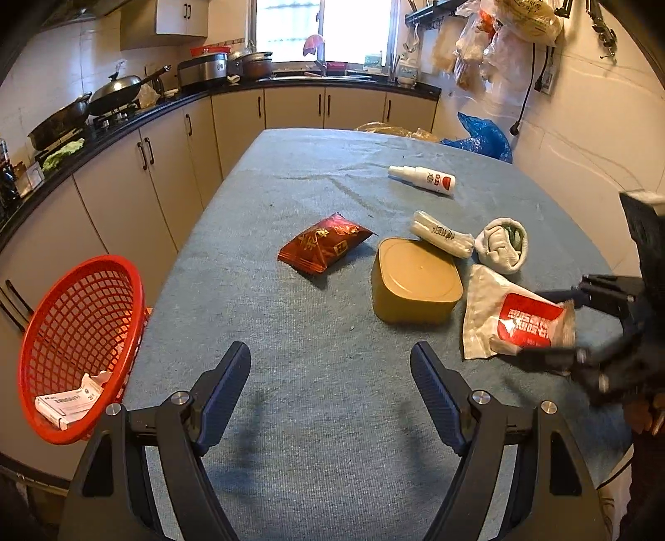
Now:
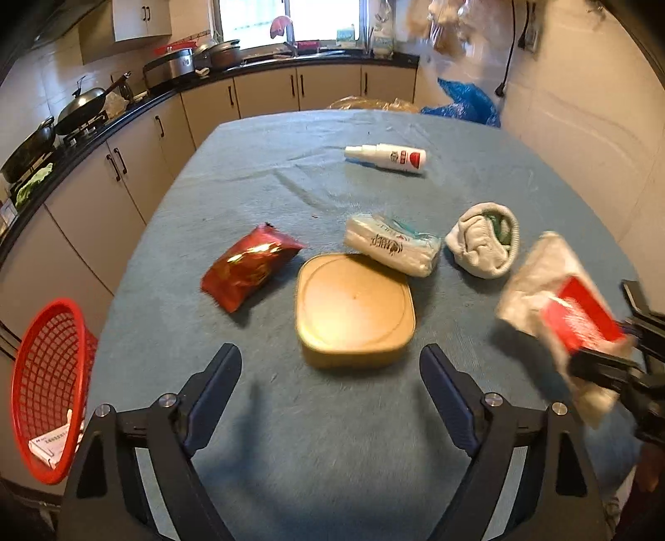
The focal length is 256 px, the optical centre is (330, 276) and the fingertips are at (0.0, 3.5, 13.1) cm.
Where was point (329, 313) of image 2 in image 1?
[404, 275]
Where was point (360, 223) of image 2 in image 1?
[424, 216]
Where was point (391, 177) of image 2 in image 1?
[426, 195]
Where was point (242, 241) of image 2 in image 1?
[324, 221]
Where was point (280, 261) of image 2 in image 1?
[355, 241]
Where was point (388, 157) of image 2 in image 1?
[425, 178]
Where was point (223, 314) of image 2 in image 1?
[301, 279]
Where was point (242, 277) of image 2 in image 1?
[327, 248]
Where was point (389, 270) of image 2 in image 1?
[442, 253]
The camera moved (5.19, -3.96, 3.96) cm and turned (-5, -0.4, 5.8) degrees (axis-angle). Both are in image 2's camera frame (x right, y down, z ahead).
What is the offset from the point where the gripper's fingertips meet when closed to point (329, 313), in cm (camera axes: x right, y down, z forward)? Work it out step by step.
Match in image 1: (404, 275)
Lens distortion: small
Corrected for the turn = (404, 275) rotated by (5, 0.4, -5.8) degrees = (405, 245)
Parallax in x = 405 - 329 = 76 px
Pixels from centre = 405 - 330 = 75 px
Depth = (focal length * move right - pixels from centre * move ahead) / parallax = (256 * 5.19 - 75 * 3.96) / 76 = (1328.64 - 297) / 76 = 1031.64 / 76 = 13.6 cm
Right of the camera = (x - centre x) * depth / focal length = (329 - 330) * 13.6 / 256 = -0.1 cm
Down from the camera = (y - centre y) * depth / focal length = (313 - 276) * 13.6 / 256 = 2.0 cm
From the fingertips = (right, down, depth) - fingertips = (-0.1, 2.0, 13.6) - (0.0, 3.5, 13.1) = (-0.1, -1.5, 0.5) cm
If I closed now, would that point be between the fingertips? maybe
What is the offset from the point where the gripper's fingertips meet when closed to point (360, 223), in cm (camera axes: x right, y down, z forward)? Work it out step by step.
Match in image 1: (424, 216)
Lens distortion: too large to triangulate
Depth: about 14.1 cm
Right of the camera = (x - centre x) * depth / focal length = (360 - 330) * 14.1 / 256 = 1.7 cm
Down from the camera = (y - centre y) * depth / focal length = (223 - 276) * 14.1 / 256 = -2.9 cm
From the fingertips = (right, down, depth) - fingertips = (1.7, -2.9, 14.1) - (0.0, 3.5, 13.1) = (1.7, -6.4, 1.0) cm
If I closed now, would that point be between the fingertips? no
